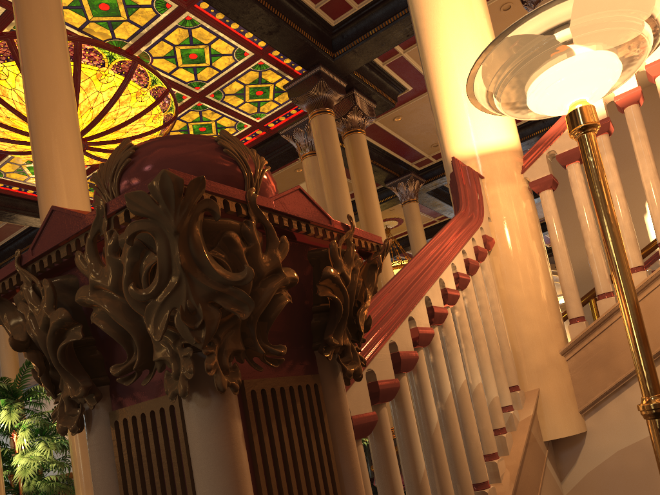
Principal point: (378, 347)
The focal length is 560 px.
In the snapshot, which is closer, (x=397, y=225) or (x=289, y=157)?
(x=289, y=157)

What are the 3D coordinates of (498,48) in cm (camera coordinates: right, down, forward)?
(31, -78, 147)

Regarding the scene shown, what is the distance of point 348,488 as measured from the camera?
2.99 ft

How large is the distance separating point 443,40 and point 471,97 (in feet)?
3.17

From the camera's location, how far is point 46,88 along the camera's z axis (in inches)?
166

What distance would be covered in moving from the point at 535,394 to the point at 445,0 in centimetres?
176

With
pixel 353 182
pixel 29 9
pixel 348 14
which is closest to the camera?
pixel 29 9

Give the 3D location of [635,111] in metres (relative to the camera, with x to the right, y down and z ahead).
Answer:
(1.01, -0.92, 2.20)

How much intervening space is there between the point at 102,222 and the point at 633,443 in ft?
6.93

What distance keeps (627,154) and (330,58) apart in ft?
22.1

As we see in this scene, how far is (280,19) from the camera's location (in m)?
6.63

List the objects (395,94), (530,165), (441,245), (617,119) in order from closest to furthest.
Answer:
(441,245), (530,165), (395,94), (617,119)

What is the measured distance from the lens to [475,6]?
247 centimetres

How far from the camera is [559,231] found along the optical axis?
2.35 meters

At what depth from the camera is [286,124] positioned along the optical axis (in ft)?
30.6

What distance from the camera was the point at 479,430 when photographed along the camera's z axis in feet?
6.05

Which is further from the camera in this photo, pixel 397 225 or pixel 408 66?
pixel 397 225

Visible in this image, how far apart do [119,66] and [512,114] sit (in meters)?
6.96

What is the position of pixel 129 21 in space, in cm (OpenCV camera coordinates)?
(-290, -380, 653)

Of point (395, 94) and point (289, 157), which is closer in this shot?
point (395, 94)

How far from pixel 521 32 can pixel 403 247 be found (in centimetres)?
1582

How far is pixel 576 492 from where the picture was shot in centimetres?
232

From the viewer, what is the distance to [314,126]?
25.5ft
